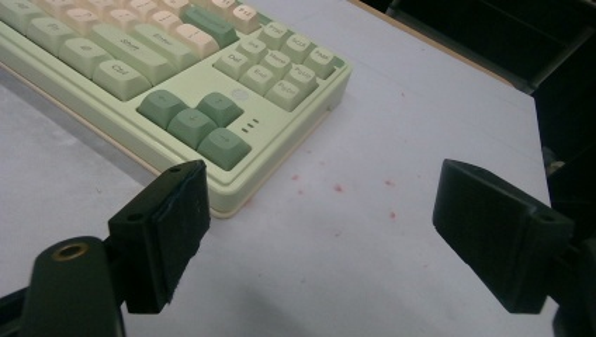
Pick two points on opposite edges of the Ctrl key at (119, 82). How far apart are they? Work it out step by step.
True span ≈ 1.6 cm
Edge pixels: (112, 93), (130, 67)
Span in pixels = sqrt((130 - 112)^2 + (93 - 67)^2) = 32 px
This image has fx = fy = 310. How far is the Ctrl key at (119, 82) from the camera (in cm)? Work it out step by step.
Distance = focal length * true span / span in pixels = 310 * 1.6 / 32 = 15.5 cm
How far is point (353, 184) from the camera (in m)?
0.191
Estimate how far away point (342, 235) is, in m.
0.164
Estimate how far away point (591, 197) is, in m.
1.203
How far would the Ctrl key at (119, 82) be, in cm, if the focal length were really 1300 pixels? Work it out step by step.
Distance = focal length * true span / span in pixels = 1300 * 1.6 / 32 = 65.0 cm
